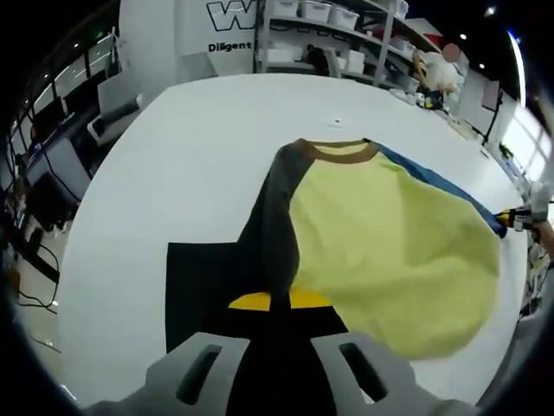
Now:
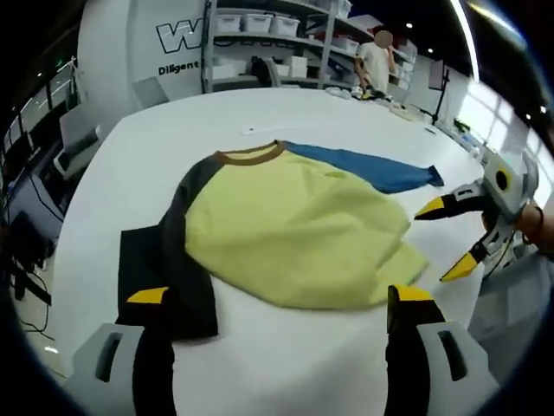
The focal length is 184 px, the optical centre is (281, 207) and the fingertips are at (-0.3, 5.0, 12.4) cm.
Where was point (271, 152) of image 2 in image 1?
[364, 152]
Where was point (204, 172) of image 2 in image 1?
[292, 166]
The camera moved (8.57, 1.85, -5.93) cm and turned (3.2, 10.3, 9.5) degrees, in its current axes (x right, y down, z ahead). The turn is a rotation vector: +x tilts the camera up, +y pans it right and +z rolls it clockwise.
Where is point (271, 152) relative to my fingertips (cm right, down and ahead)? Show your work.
Same point in image 1: (364, 152)
Lens distortion: too large to triangulate
Depth ≈ 33.3 cm
Right of the camera ≈ -1.9 cm
Down from the camera ≈ -10.3 cm
From the fingertips = (right, down, depth) - fingertips = (-1.9, -10.3, 33.3) - (-0.3, 5.0, 12.4) = (-1.6, -15.3, 20.9) cm
Between the fingers? no
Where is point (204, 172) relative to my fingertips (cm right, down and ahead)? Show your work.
Same point in image 1: (292, 166)
Lens distortion: too large to triangulate
Depth ≈ 27.3 cm
Right of the camera ≈ -12.3 cm
Down from the camera ≈ -5.6 cm
From the fingertips = (right, down, depth) - fingertips = (-12.3, -5.6, 27.3) - (-0.3, 5.0, 12.4) = (-12.0, -10.6, 14.9) cm
Between the fingers? no
